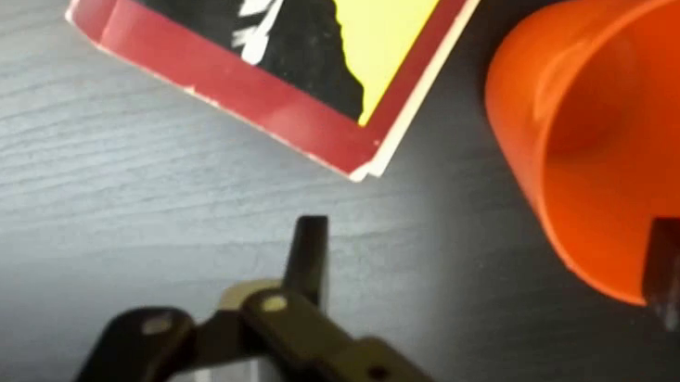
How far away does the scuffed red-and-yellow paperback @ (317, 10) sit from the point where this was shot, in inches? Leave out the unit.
7.9
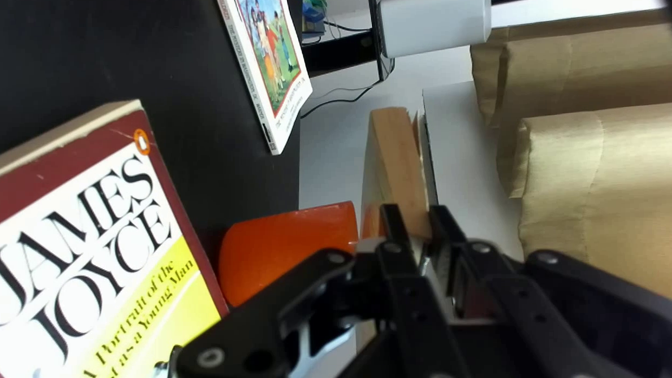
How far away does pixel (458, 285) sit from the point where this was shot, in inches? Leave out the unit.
5.0
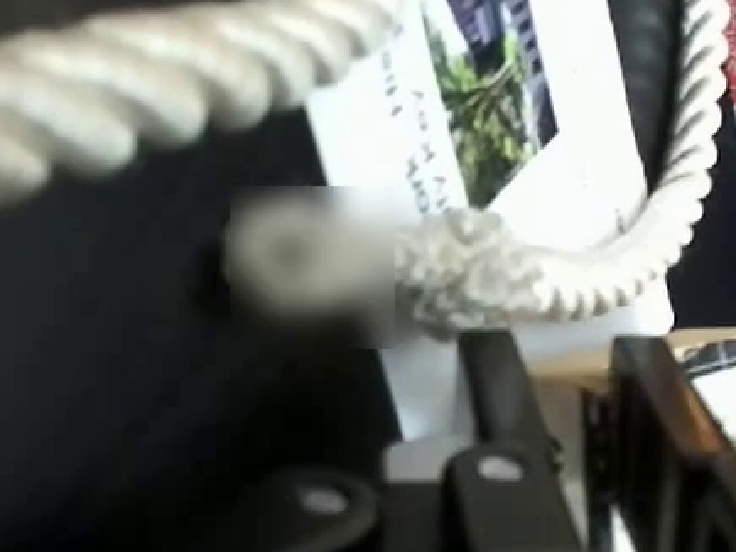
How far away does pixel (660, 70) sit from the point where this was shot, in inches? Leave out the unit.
11.4
